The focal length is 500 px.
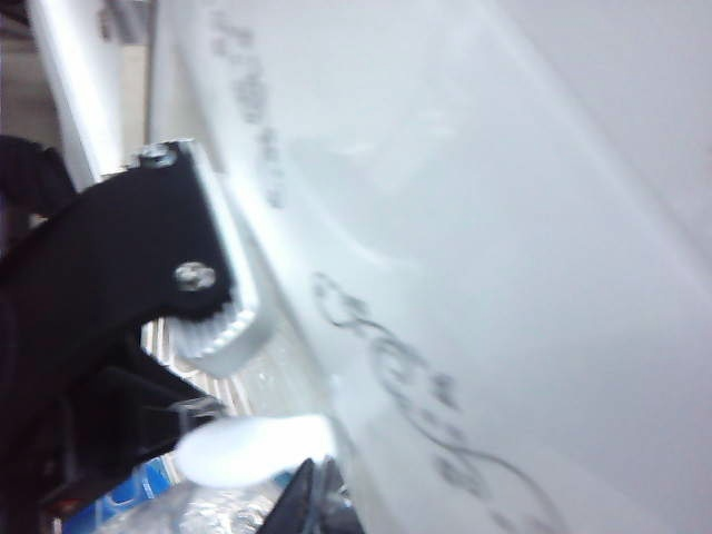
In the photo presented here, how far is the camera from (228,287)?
126 millimetres

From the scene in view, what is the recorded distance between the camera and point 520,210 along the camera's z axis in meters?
0.080

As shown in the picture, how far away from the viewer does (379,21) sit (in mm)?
97

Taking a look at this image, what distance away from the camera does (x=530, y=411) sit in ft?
0.290

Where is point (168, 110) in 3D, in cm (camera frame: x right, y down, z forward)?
(-9.2, -7.4, 24.2)

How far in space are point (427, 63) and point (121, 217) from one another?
0.307 feet

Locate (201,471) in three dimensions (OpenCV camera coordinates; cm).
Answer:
(-4.5, 5.8, 14.2)

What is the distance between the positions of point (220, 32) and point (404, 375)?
121mm

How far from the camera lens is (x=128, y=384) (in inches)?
7.22

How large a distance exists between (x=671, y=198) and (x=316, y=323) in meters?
0.102

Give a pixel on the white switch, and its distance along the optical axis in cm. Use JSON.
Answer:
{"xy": [257, 451], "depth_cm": 14.9}

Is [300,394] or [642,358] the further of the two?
[300,394]

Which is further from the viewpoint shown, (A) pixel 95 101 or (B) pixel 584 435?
(A) pixel 95 101

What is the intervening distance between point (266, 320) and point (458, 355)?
0.188 ft

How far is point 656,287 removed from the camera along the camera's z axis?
6.6cm

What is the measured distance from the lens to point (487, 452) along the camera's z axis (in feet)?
0.329

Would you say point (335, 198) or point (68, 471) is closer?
point (335, 198)

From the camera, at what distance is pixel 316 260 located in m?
0.138
